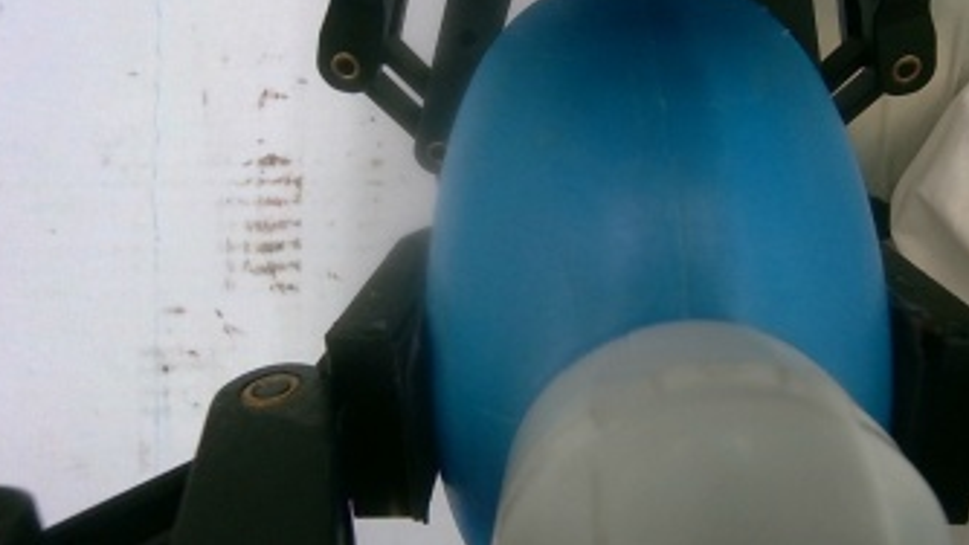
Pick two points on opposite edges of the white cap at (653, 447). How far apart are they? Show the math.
Physical size ≈ 3.3 cm
Edges: (514, 447), (895, 447)
Size in pixels = 895 - 514 = 381 px
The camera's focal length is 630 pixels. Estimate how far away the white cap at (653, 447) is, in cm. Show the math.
Depth = focal length · physical size / size in pixels = 630 · 3.3 / 381 = 5.5 cm
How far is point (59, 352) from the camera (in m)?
0.332
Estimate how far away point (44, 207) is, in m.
0.329
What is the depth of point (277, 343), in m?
0.330
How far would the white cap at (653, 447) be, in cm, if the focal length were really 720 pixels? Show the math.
Depth = focal length · physical size / size in pixels = 720 · 3.3 / 381 = 6.2 cm
